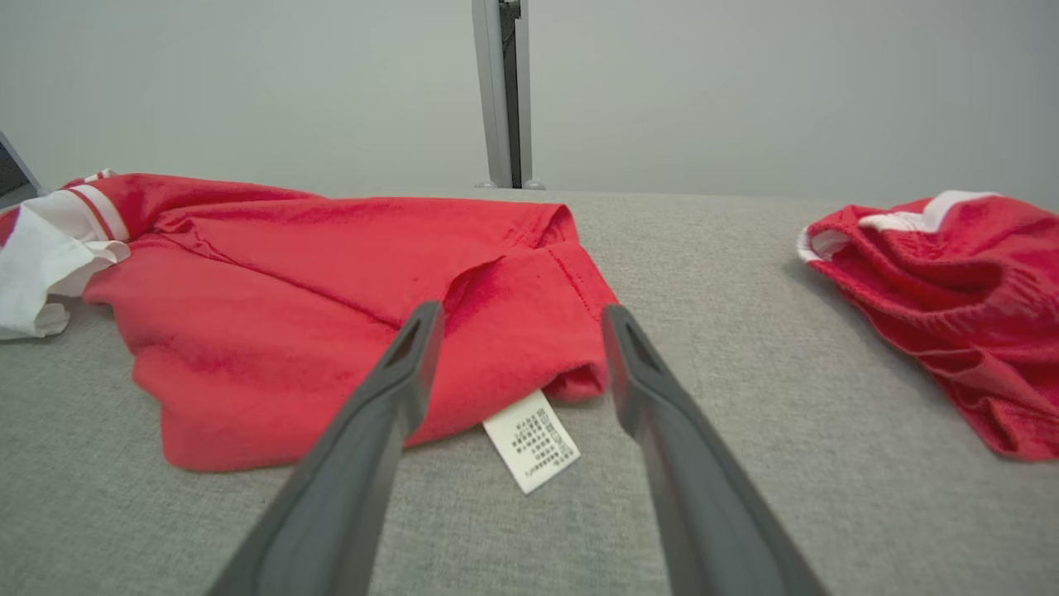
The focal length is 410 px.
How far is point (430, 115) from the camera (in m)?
0.61
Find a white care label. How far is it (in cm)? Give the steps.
Pixel: (531, 440)
Opposite edges: (510, 405), (554, 476)
Apparent span = sqrt((554 - 510)^2 + (476 - 405)^2) = 84 px
True span ≈ 2.9 cm
Depth = focal length * true span / apparent span = 410 * 2.9 / 84 = 14.2 cm
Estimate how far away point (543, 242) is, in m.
0.25
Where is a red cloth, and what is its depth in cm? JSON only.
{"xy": [330, 281], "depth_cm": 20.6}
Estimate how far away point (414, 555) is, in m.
0.13
